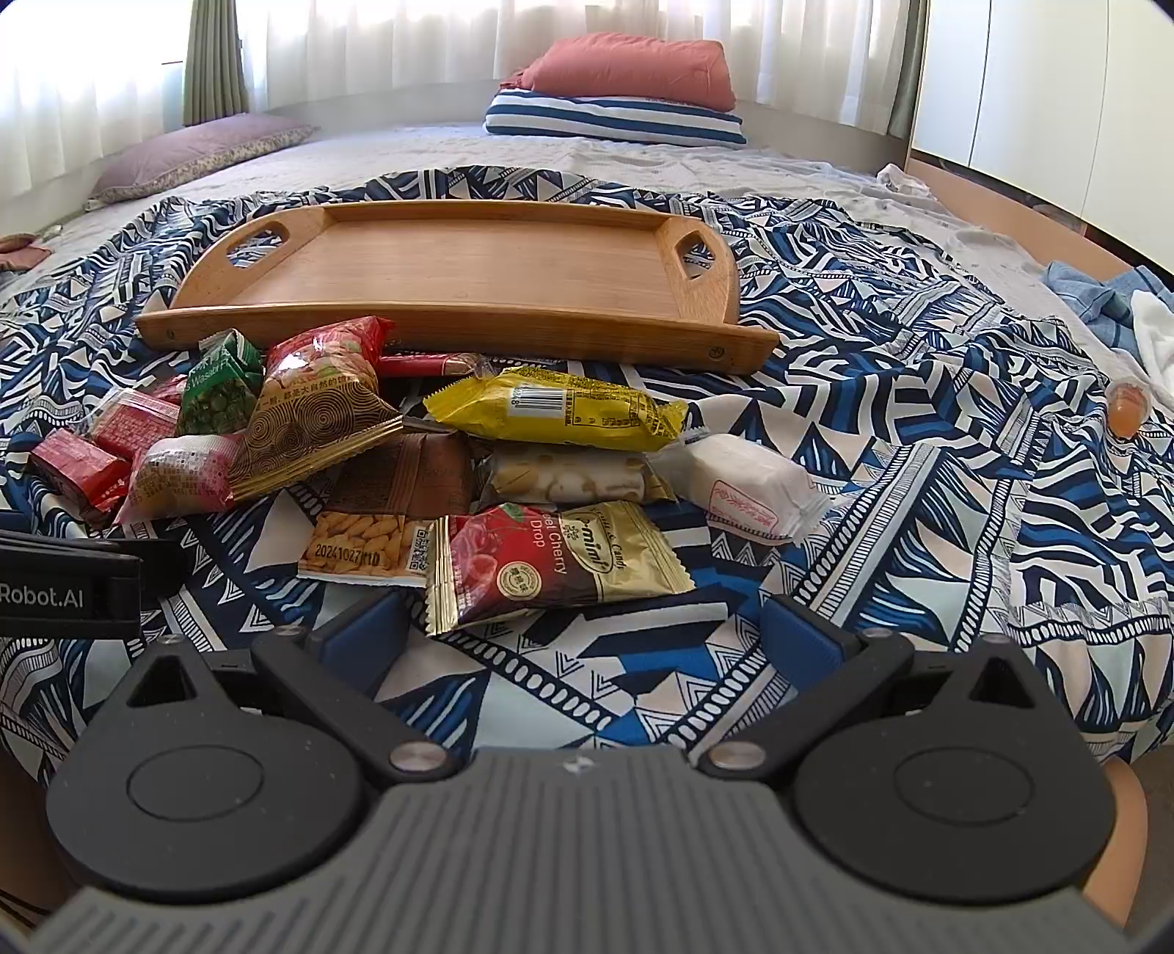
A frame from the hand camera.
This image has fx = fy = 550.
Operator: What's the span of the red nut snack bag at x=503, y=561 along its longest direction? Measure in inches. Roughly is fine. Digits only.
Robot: 3
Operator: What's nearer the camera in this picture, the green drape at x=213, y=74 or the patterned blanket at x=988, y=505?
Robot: patterned blanket
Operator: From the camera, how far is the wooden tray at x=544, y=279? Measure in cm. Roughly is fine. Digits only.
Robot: 33
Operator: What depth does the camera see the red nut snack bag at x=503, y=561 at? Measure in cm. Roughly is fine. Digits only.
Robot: 14
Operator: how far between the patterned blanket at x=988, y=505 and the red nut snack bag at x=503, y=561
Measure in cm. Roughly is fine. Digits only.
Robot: 21
